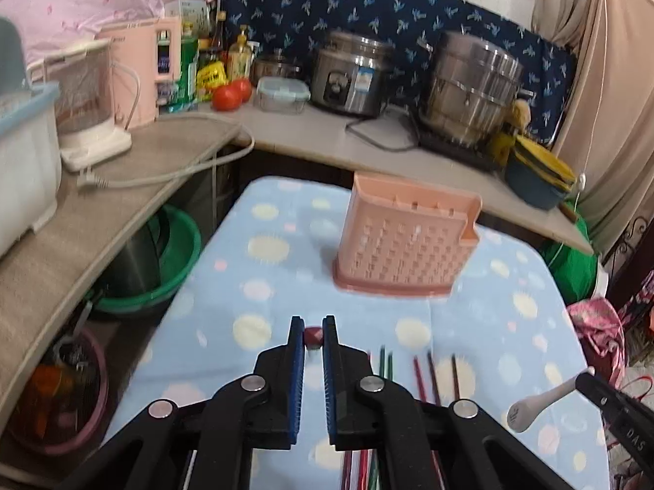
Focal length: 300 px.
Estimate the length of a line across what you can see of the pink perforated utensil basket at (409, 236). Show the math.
Physical size ≈ 15.8 cm
Edge pixels: (397, 295), (420, 182)
Size in the image = √((420 - 397)² + (295 - 182)²) = 115 px
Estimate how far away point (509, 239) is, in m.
0.596
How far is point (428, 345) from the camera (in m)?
0.357
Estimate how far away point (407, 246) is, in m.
0.362
